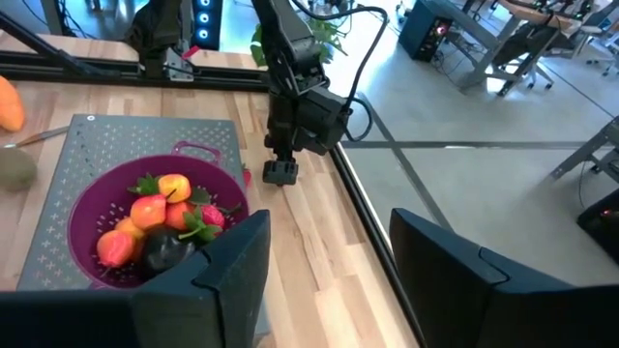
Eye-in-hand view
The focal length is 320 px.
Should the orange-red fruit seen at (147,214) be moved right or left so that it lands in the horizontal middle of the photo?
Right

To put the purple colander where the red strawberry seen at (214,217) is, should it go right or left in the photo?
Right

Would the gripper's fingertips pass the purple colander on a forward move of 10cm? True or false?
False

